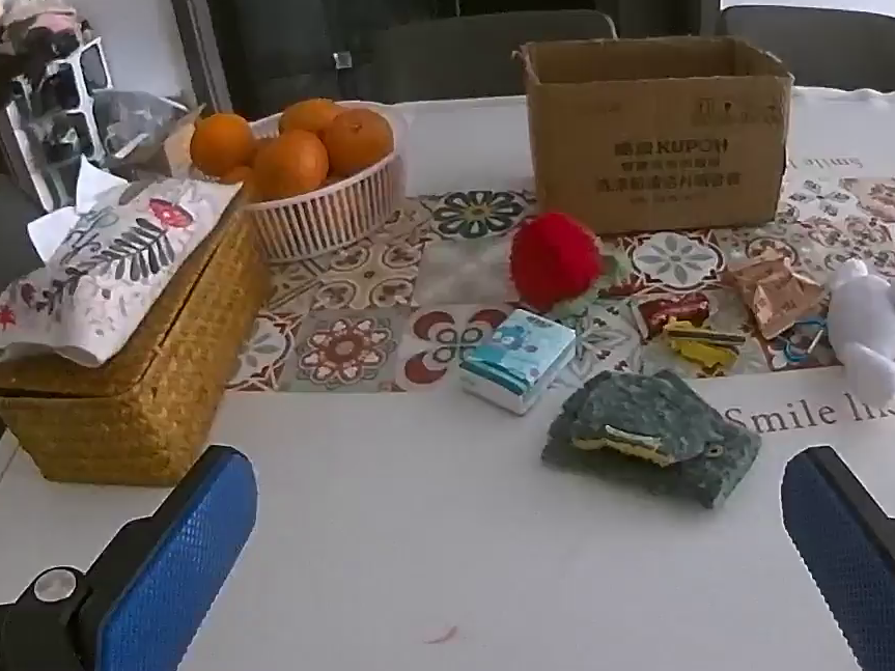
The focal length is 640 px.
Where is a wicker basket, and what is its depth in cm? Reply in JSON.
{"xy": [138, 386], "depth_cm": 34.2}
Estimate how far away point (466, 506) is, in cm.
36.8
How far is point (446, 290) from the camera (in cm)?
54.6
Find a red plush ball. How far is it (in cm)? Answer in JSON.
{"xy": [555, 258], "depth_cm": 48.0}
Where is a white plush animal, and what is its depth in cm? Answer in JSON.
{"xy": [885, 326], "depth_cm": 39.8}
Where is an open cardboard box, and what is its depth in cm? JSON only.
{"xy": [656, 132], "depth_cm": 52.7}
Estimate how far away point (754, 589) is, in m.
0.30
